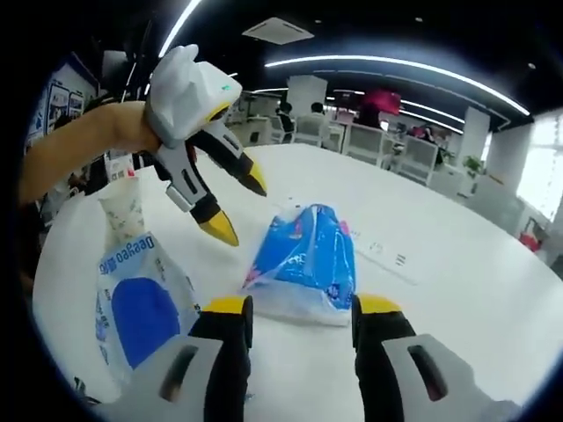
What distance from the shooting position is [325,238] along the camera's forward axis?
177 mm

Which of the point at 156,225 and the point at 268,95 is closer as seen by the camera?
the point at 156,225

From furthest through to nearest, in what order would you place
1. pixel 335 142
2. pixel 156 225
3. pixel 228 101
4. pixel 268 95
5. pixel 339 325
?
pixel 268 95
pixel 335 142
pixel 156 225
pixel 339 325
pixel 228 101

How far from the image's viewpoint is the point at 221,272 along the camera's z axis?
18.7 cm

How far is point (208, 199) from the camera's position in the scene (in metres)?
0.162

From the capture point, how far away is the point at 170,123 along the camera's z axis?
0.105 metres

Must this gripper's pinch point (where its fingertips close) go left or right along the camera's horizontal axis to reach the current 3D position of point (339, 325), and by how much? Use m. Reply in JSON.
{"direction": "right", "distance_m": 0.025}

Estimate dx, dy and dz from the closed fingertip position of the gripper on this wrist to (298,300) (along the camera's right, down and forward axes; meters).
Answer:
(-0.013, 0.013, 0.009)

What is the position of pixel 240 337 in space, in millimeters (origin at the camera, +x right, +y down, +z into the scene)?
(-26, 54, 66)

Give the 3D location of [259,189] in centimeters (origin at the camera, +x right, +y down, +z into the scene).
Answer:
(-5.5, -3.3, 24.1)

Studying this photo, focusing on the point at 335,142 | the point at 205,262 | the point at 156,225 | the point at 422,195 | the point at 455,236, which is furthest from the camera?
the point at 335,142

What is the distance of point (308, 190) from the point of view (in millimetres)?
414

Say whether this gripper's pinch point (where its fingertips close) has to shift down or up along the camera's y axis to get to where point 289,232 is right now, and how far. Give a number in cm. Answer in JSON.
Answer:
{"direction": "up", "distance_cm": 3.4}

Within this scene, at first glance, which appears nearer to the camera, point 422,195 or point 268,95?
point 422,195

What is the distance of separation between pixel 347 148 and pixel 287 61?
3037 mm

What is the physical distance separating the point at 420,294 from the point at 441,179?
263.4 cm

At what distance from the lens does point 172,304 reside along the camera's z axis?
12.1 centimetres

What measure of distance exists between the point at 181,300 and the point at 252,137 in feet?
13.820

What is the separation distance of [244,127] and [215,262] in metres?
4.313

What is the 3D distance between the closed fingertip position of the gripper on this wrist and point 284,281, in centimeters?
2.4

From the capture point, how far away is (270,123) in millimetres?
3279

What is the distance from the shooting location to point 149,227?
0.223 m

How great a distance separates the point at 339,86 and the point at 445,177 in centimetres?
311.4

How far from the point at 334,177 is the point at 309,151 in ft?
1.078

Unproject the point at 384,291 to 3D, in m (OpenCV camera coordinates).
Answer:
(0.099, 0.092, 0.191)

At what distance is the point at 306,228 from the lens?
197mm

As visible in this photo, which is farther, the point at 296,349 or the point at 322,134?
the point at 322,134
